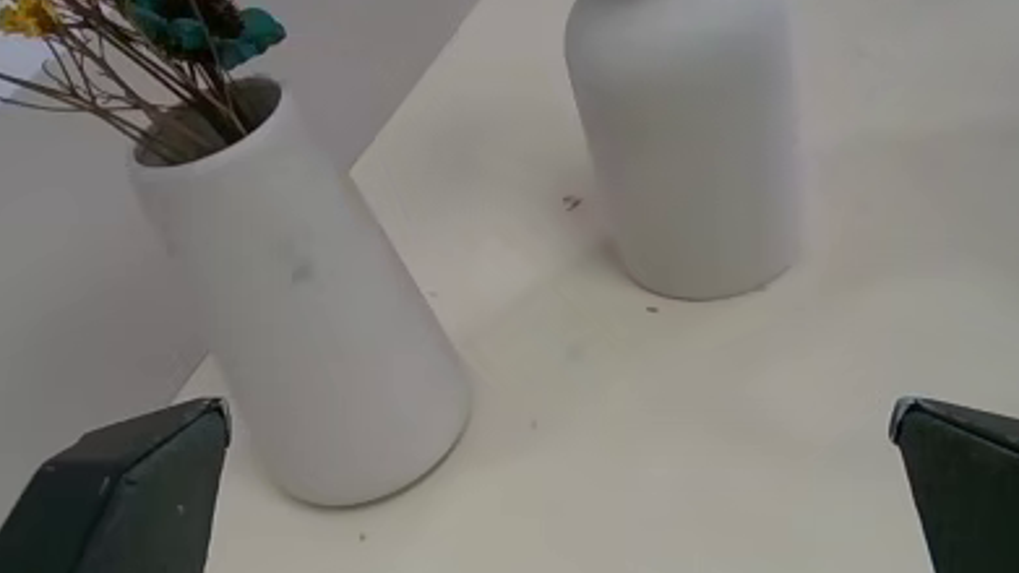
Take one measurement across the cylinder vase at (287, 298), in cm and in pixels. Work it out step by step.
Actual size ≈ 6.7 cm
Edges: (203, 340), (393, 247)
Apparent size = sqrt((393 - 203)^2 + (340 - 247)^2) = 212 px
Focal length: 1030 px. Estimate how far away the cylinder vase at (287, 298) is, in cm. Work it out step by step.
Depth = focal length * actual size / apparent size = 1030 * 6.7 / 212 = 32.6 cm
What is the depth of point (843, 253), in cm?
37.7
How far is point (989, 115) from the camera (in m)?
0.41
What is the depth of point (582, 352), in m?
0.38
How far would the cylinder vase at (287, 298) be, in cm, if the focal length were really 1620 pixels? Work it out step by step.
Depth = focal length * actual size / apparent size = 1620 * 6.7 / 212 = 51.2 cm
